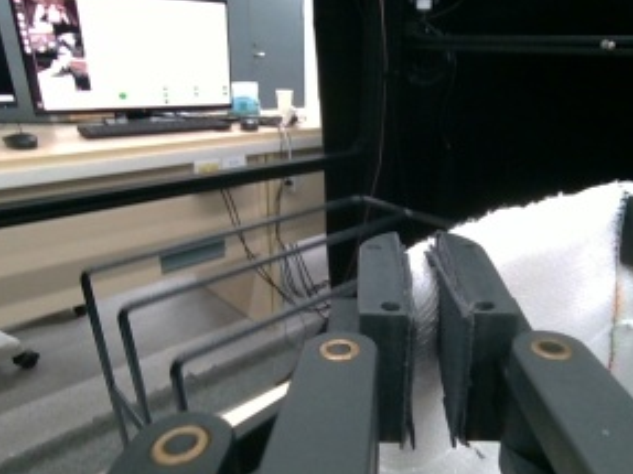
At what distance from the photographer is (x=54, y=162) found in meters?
1.22

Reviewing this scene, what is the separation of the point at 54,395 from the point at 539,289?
1684 mm

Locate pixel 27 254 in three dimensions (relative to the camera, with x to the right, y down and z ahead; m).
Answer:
(-0.719, 0.045, 1.280)

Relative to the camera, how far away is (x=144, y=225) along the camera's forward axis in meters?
1.44

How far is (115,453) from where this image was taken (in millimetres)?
1304

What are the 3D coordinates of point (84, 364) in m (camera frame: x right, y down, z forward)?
(-0.759, 0.424, 1.659)

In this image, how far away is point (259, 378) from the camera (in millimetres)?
1607

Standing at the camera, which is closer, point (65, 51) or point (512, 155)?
point (512, 155)

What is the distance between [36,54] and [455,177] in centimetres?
127.0

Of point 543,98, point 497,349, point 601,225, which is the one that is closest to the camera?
point 497,349

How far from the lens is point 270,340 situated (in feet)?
5.91

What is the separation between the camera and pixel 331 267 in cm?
165.1

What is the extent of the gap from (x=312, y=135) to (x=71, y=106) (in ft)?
2.42

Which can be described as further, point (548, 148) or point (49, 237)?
point (49, 237)

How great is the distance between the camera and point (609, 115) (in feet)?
3.43

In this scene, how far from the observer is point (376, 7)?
1275 millimetres

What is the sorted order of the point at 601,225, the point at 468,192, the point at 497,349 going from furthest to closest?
1. the point at 468,192
2. the point at 601,225
3. the point at 497,349

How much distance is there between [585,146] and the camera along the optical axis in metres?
1.11

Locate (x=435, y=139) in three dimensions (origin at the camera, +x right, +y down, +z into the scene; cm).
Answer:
(36.9, -29.9, 145.2)

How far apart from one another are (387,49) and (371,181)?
1.232 feet

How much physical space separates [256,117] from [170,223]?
50.1cm

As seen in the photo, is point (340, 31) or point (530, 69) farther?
point (340, 31)

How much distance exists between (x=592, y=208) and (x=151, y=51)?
66.47 inches
